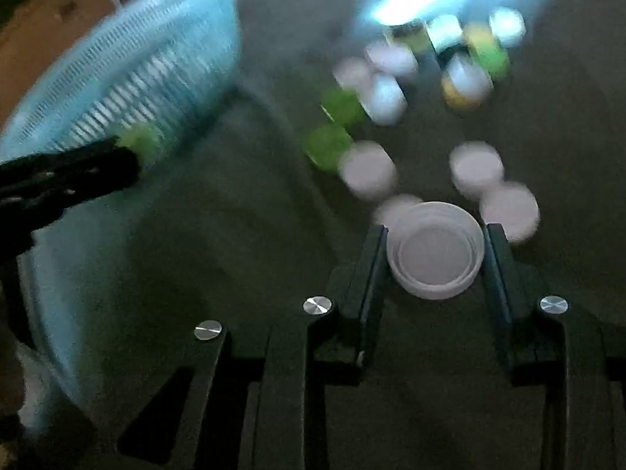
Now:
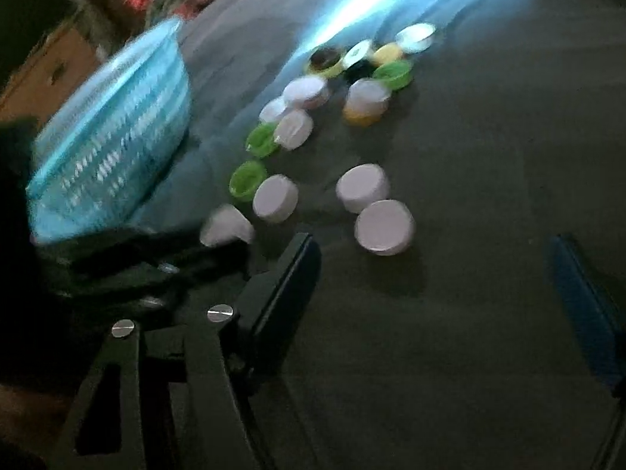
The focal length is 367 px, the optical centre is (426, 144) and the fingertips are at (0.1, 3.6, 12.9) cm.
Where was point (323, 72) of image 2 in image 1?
[408, 43]
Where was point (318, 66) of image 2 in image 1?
[401, 37]
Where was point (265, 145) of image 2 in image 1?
[345, 110]
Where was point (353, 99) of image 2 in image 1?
[455, 78]
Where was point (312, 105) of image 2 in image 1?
[401, 76]
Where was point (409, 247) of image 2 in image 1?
[536, 233]
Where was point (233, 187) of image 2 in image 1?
[310, 151]
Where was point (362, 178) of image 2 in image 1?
[479, 159]
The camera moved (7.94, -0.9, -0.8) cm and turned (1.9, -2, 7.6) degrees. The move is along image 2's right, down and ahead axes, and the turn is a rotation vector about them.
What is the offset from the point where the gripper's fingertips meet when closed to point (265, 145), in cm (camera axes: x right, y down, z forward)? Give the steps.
Match in image 1: (345, 110)
Lens distortion: too large to triangulate
Depth ≈ 27.3 cm
Right of the camera ≈ -12.9 cm
Down from the camera ≈ 0.1 cm
From the fingertips = (right, down, depth) - fingertips = (-12.9, 0.1, 27.3) - (0.1, 3.6, 12.9) = (-13.0, -3.5, 14.4) cm
Between the fingers? no
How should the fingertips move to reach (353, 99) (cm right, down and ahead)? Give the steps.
Match in image 1: (455, 78)
Lens distortion: small
With the camera's turn undone = (455, 78) rotated by (-1.9, 2, -7.6) degrees = (460, 86)
Parallax in x = 460 - 353 = 107 px
Pixels from centre = 460 - 426 = 34 px
Depth = (focal length * move right - pixels from centre * move ahead) / parallax = (367 * 7.94 - 34 * (-0.8)) / 107 = (2913.98 - (-27.2)) / 107 = 2941.18 / 107 = 27.5 cm
Right of the camera = (x - centre x) * depth / focal length = (353 - 426) * 27.5 / 367 = -5.5 cm
Down from the camera = (y - centre y) * depth / focal length = (99 - 144) * 27.5 / 367 = -3.4 cm
From the fingertips = (right, down, depth) - fingertips = (-5.5, -3.4, 27.5) - (0.1, 3.6, 12.9) = (-5.6, -7.0, 14.6) cm
Between the fingers? no
